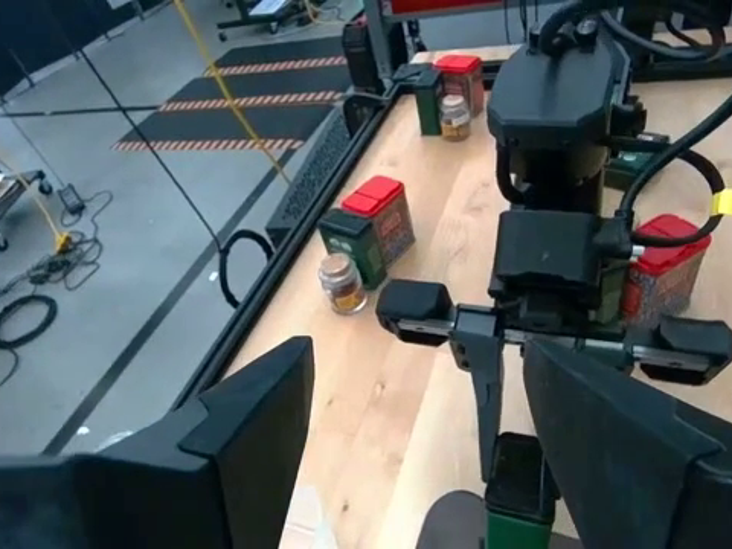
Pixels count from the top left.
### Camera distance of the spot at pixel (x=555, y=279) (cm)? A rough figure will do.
About 24 cm

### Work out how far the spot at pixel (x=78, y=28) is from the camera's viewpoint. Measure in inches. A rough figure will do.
About 173 in

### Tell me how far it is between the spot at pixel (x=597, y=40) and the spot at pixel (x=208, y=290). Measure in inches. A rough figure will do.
About 74 in

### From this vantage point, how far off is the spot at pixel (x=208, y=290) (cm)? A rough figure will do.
About 196 cm

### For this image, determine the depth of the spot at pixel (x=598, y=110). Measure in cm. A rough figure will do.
About 23 cm

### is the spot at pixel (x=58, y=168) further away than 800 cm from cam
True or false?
False

